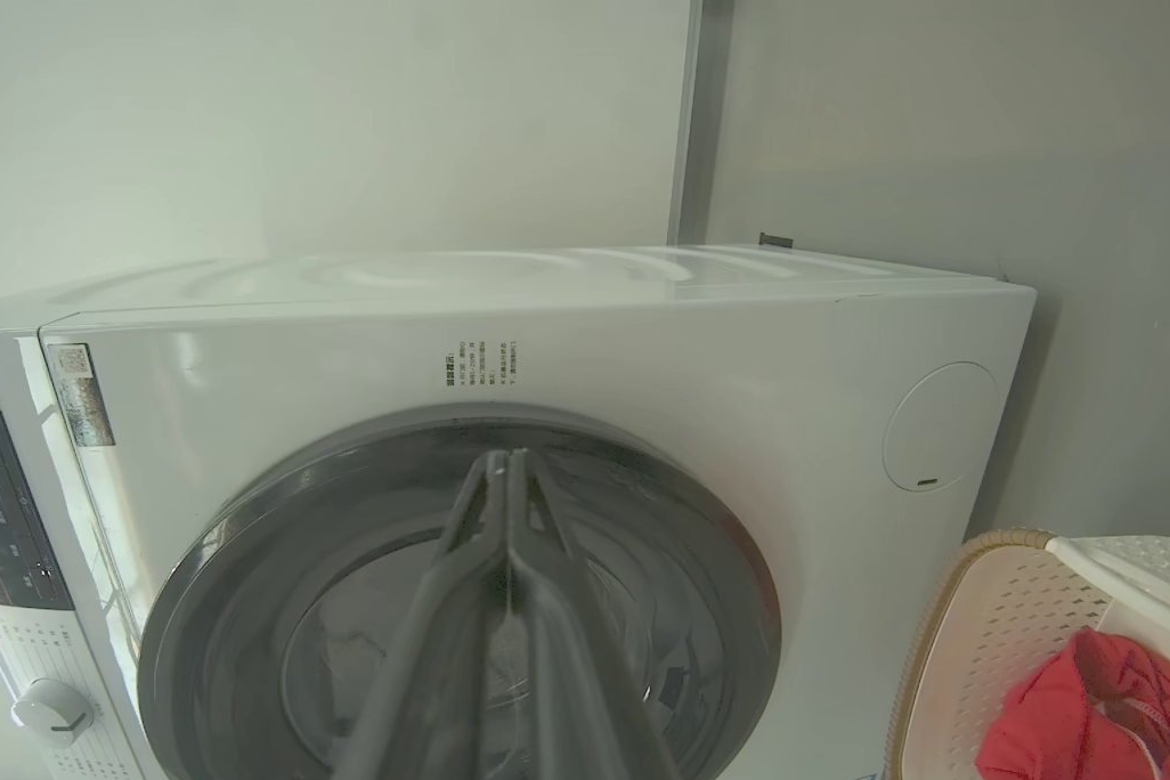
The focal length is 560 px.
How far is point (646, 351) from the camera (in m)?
0.388
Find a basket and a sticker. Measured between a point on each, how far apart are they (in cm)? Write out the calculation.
Basket: at (1153, 588), depth ≈ 25.9 cm
Sticker: at (479, 366), depth ≈ 37.3 cm
Gap in the image plane ≈ 36.3 cm
Depth gap = 37.3 - 25.9 = 11.4 cm
Distance = √(gap in the image plane² + depth gap²) = √(36.3² + 11.4²) = 38.0 cm
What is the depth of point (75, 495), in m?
0.381
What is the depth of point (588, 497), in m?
0.401
